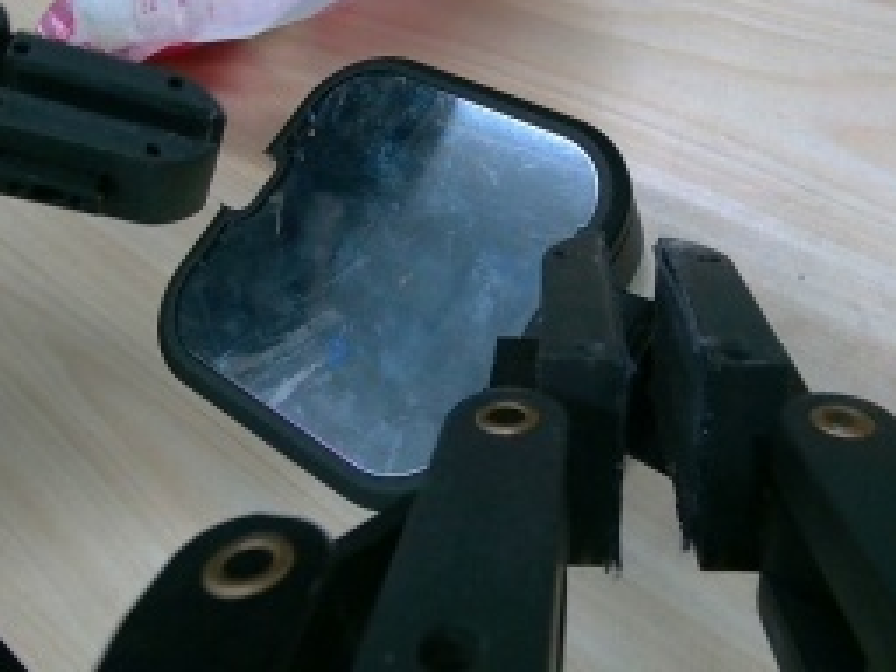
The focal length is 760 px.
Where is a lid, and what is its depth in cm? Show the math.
Pixel: (390, 267)
Endpoints: (276, 445), (530, 106)
Size in pixels = √((530 - 276)² + (445 - 106)²) = 424 px
Physical size ≈ 6.4 cm
Distance from the camera = focal length · physical size / size in pixels = 760 · 6.4 / 424 = 11.5 cm
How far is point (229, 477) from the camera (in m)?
0.22
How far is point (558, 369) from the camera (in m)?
0.07
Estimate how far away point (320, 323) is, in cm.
11.2
